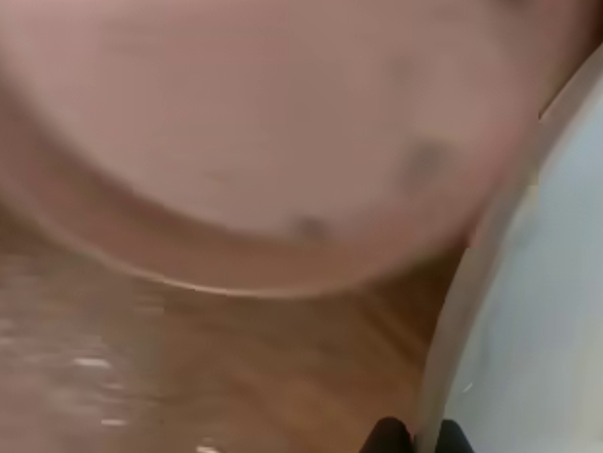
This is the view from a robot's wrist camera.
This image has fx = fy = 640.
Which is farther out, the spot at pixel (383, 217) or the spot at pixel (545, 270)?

the spot at pixel (383, 217)

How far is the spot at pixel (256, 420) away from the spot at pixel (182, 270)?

about 63 mm

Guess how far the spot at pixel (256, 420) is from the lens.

about 236 mm

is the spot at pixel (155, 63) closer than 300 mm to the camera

yes

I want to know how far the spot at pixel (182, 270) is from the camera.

about 216 mm

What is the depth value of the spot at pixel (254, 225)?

about 208 mm

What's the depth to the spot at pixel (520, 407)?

about 98 mm

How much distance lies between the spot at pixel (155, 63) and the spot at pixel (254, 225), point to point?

about 56 mm

